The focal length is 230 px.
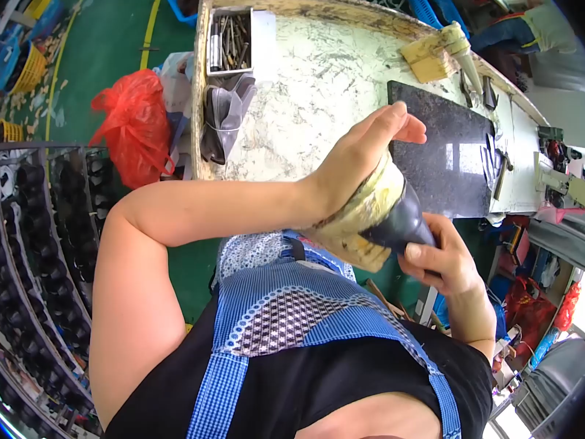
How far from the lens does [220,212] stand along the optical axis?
0.639ft

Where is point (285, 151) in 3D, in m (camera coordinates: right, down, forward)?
(-0.014, -0.146, 0.475)

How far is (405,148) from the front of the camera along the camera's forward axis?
0.493m

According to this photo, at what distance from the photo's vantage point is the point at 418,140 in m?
0.207

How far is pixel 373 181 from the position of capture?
164mm

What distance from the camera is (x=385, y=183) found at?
166mm

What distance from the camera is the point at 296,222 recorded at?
0.196m

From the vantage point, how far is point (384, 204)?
6.74 inches

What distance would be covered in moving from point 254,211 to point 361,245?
127mm

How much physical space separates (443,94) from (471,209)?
1.215 feet

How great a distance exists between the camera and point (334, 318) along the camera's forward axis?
20.4 centimetres

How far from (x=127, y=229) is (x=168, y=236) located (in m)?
0.046

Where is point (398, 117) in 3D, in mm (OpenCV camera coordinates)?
(84, -79, 152)

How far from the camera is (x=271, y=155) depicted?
1.549 ft

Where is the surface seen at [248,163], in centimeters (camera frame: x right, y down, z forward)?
(-9.2, -12.0, 46.9)
